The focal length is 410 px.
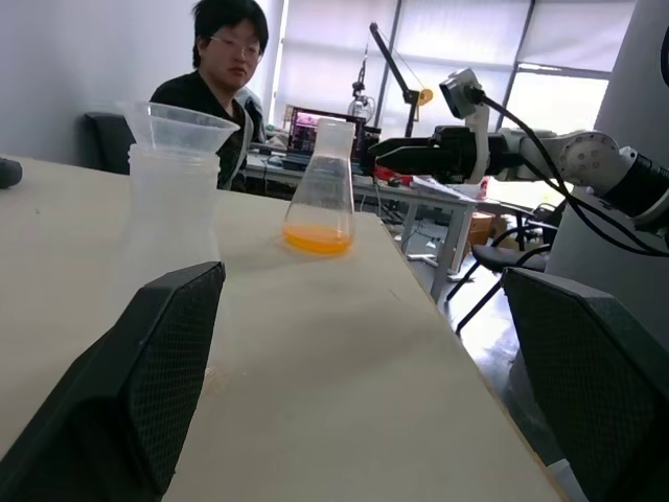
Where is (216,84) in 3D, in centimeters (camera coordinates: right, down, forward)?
(-28.1, -41.5, 100.8)

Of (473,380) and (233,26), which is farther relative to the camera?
(233,26)

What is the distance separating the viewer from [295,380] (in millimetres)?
273

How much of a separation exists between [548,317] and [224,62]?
41.23 inches

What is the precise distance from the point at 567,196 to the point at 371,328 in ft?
0.854

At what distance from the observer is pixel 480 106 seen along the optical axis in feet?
1.348

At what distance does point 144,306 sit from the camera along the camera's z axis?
7.0 centimetres

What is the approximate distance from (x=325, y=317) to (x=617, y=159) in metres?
0.318

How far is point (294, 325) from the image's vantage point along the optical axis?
0.344 m

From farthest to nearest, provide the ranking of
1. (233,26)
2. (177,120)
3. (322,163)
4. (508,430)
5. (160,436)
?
1. (233,26)
2. (322,163)
3. (508,430)
4. (177,120)
5. (160,436)

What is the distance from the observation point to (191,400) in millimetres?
81

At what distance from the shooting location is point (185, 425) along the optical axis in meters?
0.078

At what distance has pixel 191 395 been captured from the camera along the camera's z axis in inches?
3.18

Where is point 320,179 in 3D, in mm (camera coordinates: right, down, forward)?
(-13, -85, 474)

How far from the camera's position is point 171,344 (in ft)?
0.231

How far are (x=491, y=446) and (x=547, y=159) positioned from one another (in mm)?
289

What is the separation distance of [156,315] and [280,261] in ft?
1.394

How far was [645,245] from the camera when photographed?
44.0 centimetres

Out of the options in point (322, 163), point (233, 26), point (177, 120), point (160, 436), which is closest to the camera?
point (160, 436)

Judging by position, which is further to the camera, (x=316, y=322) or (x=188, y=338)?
(x=316, y=322)

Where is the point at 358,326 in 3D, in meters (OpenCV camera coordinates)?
(0.023, 0.065, 0.363)

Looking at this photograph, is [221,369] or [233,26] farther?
[233,26]

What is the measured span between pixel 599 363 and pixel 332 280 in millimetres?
398
